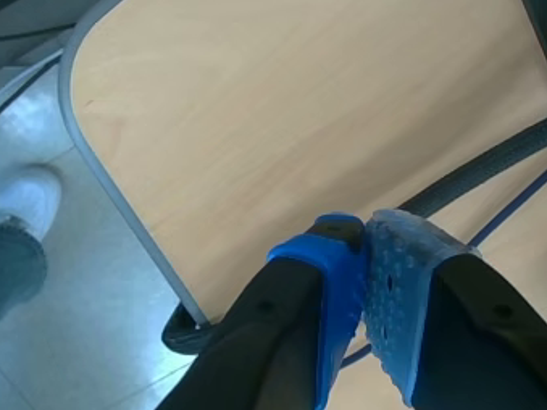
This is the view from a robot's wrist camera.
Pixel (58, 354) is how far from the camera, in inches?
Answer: That's 44.9 inches.
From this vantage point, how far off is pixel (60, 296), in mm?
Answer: 1106 millimeters or so.
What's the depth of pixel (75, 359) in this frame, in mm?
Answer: 1144 millimeters, roughly.
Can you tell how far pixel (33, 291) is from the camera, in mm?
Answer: It's about 997 millimeters away.
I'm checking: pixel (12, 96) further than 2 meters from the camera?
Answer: No.
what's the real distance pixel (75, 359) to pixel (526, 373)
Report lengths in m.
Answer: Just about 1.164 meters.
